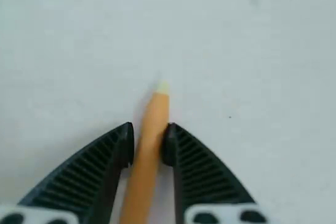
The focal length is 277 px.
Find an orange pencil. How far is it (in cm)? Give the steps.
Location: (152, 126)
Edge pixels: (135, 158), (158, 163)
Span in the image = sqrt((158 - 135)^2 + (163 - 158)^2) = 24 px
Real span: about 1.1 cm
Depth = focal length * real span / span in the image = 277 * 1.1 / 24 = 12.7 cm
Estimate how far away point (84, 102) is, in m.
0.141
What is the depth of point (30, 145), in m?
0.134
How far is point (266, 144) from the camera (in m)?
0.148
